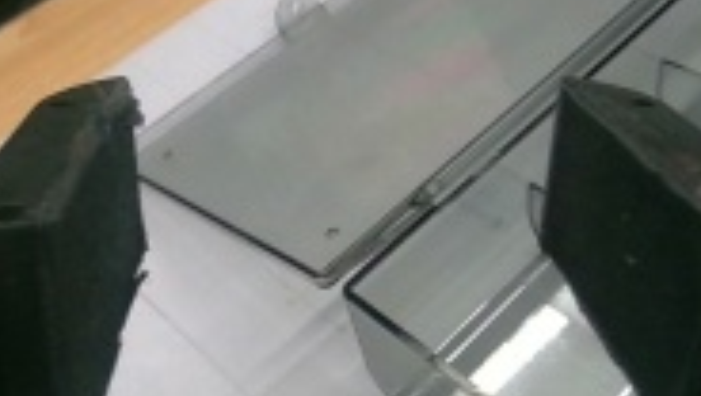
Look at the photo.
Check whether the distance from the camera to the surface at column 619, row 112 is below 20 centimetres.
yes

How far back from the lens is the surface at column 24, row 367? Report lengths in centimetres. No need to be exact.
8 centimetres

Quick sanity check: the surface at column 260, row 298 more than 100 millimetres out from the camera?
yes

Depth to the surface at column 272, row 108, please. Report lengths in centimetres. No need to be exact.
28 centimetres

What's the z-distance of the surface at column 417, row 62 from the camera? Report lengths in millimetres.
288 millimetres

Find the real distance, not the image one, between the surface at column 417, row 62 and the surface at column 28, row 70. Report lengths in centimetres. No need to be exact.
17 centimetres

